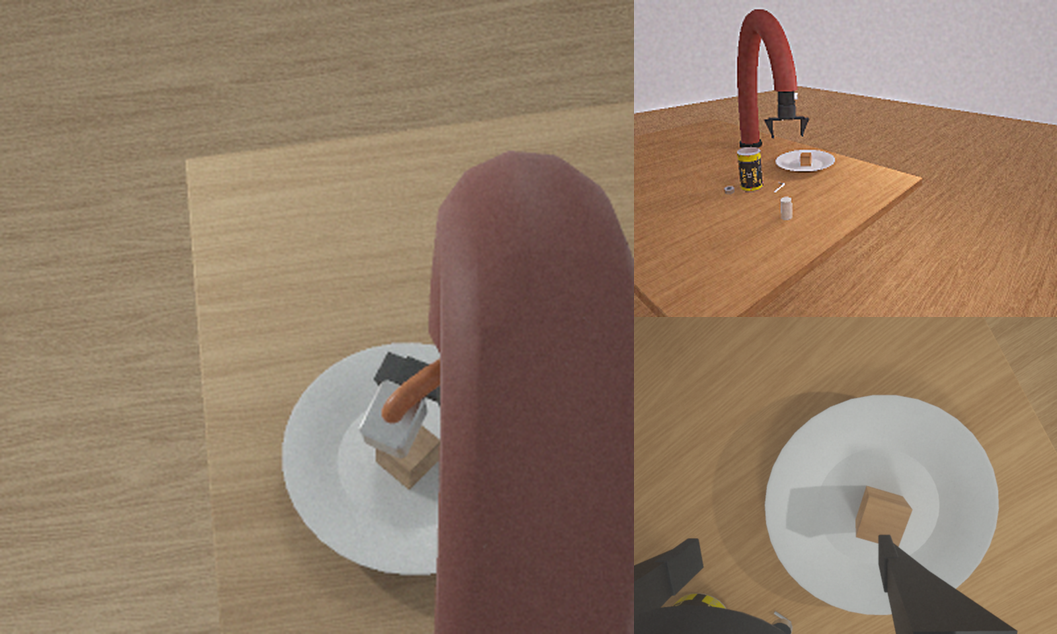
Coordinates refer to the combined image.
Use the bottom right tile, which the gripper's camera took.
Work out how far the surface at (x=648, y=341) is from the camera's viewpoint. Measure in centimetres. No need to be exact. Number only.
20
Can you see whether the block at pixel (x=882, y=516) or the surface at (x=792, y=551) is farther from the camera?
surface at (x=792, y=551)
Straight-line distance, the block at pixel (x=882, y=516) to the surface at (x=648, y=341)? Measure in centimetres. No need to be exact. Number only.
26
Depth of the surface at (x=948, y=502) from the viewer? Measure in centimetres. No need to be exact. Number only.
22
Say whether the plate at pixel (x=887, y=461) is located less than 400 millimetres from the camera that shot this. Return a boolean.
true
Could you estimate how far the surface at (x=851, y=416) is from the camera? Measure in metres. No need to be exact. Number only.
0.20
